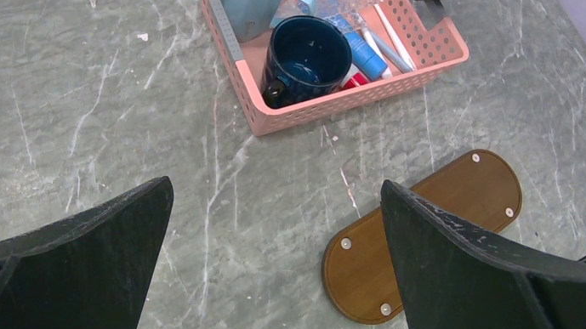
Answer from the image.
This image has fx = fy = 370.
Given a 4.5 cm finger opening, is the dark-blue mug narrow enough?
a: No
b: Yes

a: No

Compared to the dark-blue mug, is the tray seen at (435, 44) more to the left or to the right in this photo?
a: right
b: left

a: right

